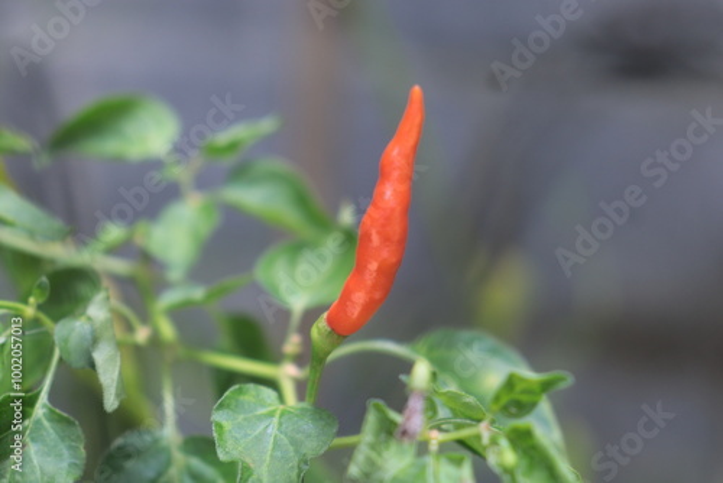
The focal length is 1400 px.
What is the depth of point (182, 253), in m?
0.300
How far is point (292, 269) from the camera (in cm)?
29.1
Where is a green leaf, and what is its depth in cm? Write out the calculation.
Pixel: (119, 130)
Opposite edges: (51, 138), (178, 123)
Size in pixels = √((178 − 51)² + (138 − 123)²) = 128 px
Real size ≈ 2.8 cm
Depth = focal length × real size / size in pixels = 1400 × 2.8 / 128 = 30.6 cm
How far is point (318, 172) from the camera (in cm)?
45.6
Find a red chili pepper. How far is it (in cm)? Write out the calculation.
Pixel: (382, 227)
Opposite edges: (347, 334), (420, 88)
Size in pixels = √((420 − 347)² + (334 − 88)²) = 257 px
Real size ≈ 4.1 cm
Depth = focal length × real size / size in pixels = 1400 × 4.1 / 257 = 22.3 cm
